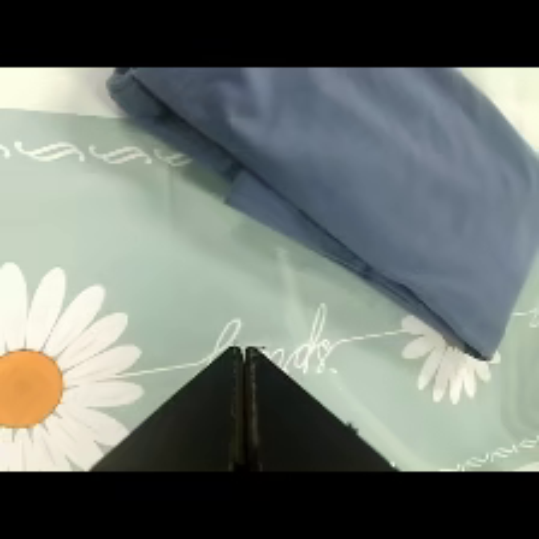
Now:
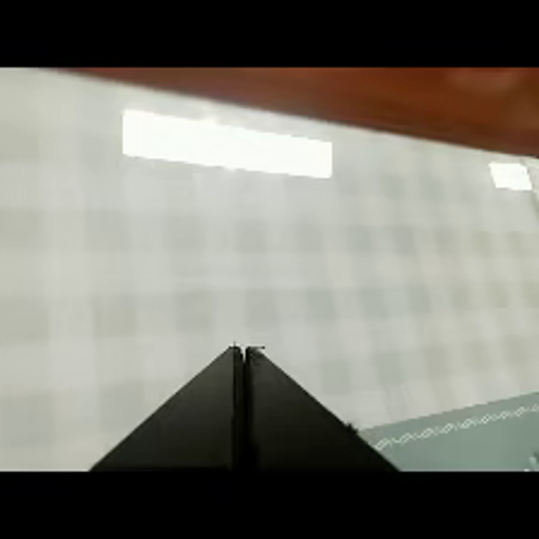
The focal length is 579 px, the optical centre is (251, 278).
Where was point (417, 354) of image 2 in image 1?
out of view
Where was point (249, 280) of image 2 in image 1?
out of view
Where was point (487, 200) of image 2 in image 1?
out of view
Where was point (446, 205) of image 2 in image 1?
out of view
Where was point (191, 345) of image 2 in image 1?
out of view
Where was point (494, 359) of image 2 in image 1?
out of view
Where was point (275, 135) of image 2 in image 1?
out of view
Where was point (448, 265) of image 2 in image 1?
out of view
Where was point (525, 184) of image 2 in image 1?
out of view
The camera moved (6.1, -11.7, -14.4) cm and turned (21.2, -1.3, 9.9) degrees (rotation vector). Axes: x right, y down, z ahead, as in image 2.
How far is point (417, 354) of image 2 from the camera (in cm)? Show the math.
Match in image 1: out of view, so can't triangulate
Depth: about 67.0 cm
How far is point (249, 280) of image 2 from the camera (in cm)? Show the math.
Match in image 1: out of view, so can't triangulate
Depth: about 58.9 cm
